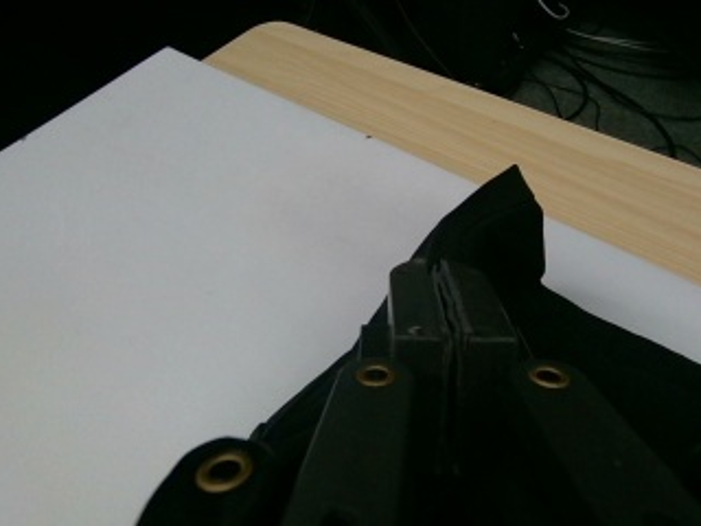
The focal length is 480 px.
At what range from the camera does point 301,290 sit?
0.228 metres

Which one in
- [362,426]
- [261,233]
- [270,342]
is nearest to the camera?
[362,426]

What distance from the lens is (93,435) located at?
203 mm

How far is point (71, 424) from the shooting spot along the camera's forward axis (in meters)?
0.208

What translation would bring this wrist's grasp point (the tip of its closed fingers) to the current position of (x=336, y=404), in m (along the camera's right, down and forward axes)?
(-0.019, 0.013, -0.046)

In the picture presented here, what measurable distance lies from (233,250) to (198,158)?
8.1cm

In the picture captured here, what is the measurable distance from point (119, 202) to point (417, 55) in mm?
1149

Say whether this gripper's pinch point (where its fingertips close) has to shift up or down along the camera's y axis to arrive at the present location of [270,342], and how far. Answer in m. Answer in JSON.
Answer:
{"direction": "down", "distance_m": 0.029}

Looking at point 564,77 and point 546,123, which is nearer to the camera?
point 546,123

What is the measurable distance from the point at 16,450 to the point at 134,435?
0.049 m

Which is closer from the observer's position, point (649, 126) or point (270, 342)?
point (270, 342)

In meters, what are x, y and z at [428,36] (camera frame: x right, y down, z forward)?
(0.202, -0.585, 1.214)

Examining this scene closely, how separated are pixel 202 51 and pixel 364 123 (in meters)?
0.204

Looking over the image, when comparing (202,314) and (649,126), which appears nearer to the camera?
(202,314)

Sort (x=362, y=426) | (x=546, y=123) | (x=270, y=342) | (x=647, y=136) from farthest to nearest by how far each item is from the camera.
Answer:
(x=647, y=136) > (x=546, y=123) > (x=270, y=342) > (x=362, y=426)

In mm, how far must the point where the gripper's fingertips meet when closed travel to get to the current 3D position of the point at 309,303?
118

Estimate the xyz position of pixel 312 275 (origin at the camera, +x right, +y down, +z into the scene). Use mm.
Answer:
(-18, 6, 233)

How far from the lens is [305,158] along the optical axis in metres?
0.282

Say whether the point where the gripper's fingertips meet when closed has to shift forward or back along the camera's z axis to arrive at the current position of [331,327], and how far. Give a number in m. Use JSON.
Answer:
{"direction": "forward", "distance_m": 0.102}

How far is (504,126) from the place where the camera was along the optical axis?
30.4 centimetres

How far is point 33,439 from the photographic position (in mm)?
206

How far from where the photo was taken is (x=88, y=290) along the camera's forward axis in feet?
0.819

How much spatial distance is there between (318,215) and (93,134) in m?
0.180

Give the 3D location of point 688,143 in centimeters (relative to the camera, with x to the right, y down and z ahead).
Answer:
(83.5, -29.5, 111.0)

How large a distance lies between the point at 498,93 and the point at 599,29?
0.454 metres

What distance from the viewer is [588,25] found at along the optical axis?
140.4 centimetres

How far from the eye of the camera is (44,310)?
247 mm
